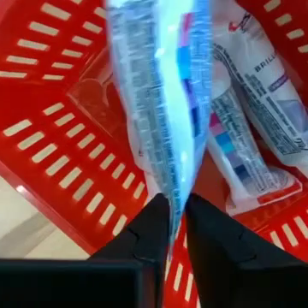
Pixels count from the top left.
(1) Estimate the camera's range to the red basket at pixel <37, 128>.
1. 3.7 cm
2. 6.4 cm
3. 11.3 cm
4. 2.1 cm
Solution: 3
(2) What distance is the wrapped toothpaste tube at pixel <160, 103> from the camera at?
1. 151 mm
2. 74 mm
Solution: 2
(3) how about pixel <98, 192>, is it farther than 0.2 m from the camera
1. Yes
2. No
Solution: 2
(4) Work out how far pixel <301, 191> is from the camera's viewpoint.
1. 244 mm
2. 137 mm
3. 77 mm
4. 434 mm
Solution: 2
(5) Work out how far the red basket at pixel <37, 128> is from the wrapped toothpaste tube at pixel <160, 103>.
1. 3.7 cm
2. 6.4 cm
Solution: 2
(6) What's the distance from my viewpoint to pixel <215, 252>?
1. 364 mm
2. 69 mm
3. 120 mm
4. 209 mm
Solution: 2
